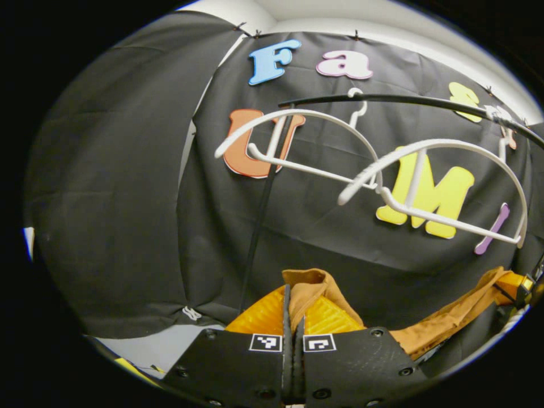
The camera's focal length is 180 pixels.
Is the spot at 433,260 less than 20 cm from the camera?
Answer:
No.
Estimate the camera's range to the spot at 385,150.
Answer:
46.6 cm.
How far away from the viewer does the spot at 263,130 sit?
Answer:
58.3 cm.
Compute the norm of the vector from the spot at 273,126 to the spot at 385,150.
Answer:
37.7 cm.
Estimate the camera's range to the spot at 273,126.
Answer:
56.8 cm.
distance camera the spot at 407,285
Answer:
44.5 cm.
